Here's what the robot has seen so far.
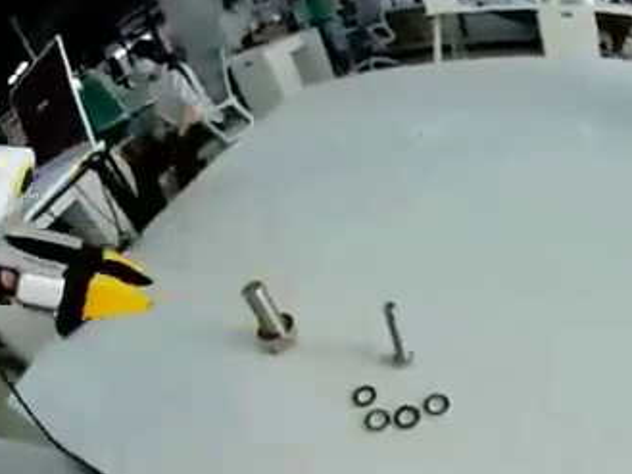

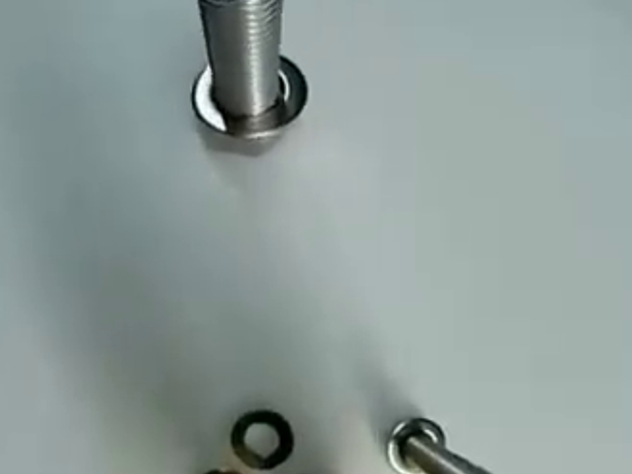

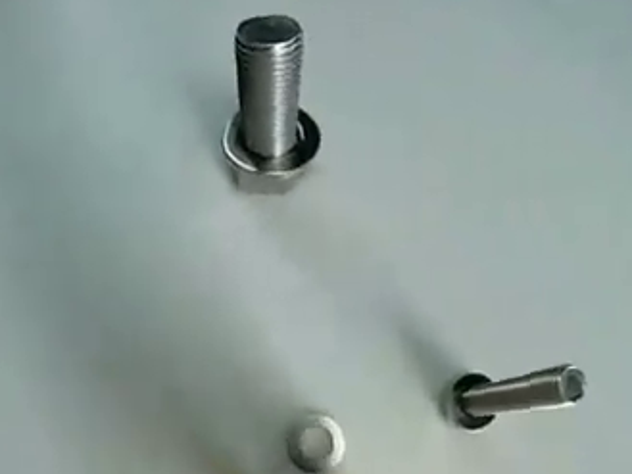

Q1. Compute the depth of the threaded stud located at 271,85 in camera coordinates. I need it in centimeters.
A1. 11.7

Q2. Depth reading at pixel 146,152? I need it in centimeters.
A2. 16.3

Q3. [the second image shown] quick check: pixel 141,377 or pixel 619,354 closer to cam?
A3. pixel 141,377

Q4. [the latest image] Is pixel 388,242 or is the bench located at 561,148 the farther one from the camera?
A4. bench located at 561,148

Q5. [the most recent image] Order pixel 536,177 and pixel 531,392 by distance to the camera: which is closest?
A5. pixel 531,392

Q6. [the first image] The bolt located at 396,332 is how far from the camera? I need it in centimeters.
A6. 27.8

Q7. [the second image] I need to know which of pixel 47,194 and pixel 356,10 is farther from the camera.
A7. pixel 356,10

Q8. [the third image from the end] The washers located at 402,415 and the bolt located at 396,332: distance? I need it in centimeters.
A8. 5.9

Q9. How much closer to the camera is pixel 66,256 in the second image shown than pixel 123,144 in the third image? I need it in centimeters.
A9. 4.5

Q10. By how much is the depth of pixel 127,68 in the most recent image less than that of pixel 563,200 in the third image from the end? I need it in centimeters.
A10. 20.8

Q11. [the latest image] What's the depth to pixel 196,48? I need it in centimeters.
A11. 19.8

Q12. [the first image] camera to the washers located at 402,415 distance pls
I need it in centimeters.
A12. 25.8

